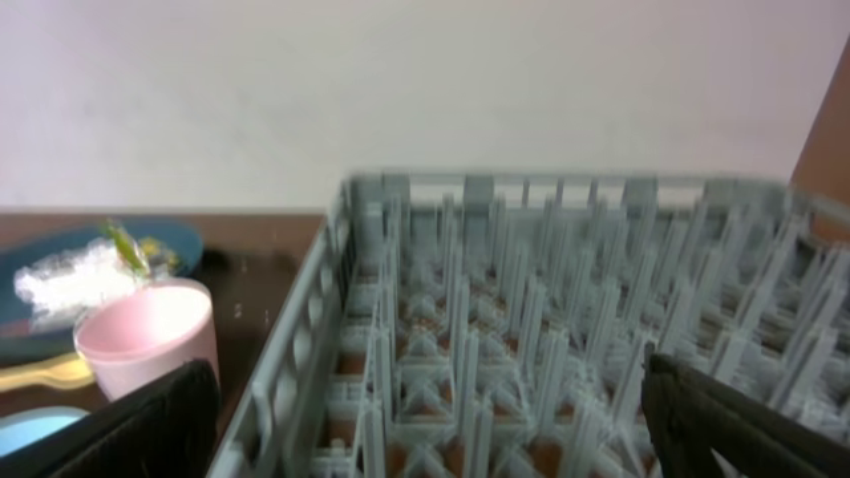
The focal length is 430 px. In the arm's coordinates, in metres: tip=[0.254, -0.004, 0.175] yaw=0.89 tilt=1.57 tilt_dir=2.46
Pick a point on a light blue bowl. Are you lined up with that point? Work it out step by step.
Light blue bowl: pixel (28, 425)
Going straight down, the gripper lands: below the image
Error right in the image ≈ -0.186 m
Error up in the image ≈ 0.074 m
Image right, in the arm's axes = (cos(yaw), sin(yaw)) = (cos(0.89), sin(0.89)) = (0.629, 0.777)
Image up, in the arm's axes = (-sin(yaw), cos(yaw)) = (-0.777, 0.629)
Move = error right · image right + error up · image up = -0.186 · (0.629, 0.777) + 0.074 · (-0.777, 0.629) = (-0.174, -0.098) m
Target = tip + move = (0.254, -0.004) + (-0.174, -0.098) = (0.080, -0.102) m
Distance to move = √((-0.174)² + (-0.098)²) = 0.200 m
Lined up (within 0.02 m)? 0.200 ≥ 0.02, so no
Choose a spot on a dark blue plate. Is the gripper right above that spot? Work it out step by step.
Dark blue plate: pixel (24, 347)
Going straight down, the gripper lands: below the image
Error right in the image ≈ -0.294 m
Error up in the image ≈ 0.179 m
Image right, in the arm's axes = (cos(yaw), sin(yaw)) = (cos(0.89), sin(0.89)) = (0.629, 0.777)
Image up, in the arm's axes = (-sin(yaw), cos(yaw)) = (-0.777, 0.629)
Move = error right · image right + error up · image up = -0.294 · (0.629, 0.777) + 0.179 · (-0.777, 0.629) = (-0.324, -0.116) m
Target = tip + move = (0.254, -0.004) + (-0.324, -0.116) = (-0.070, -0.120) m
Distance to move = √((-0.324)² + (-0.116)²) = 0.344 m
Lined up (within 0.02 m)? 0.344 ≥ 0.02, so no
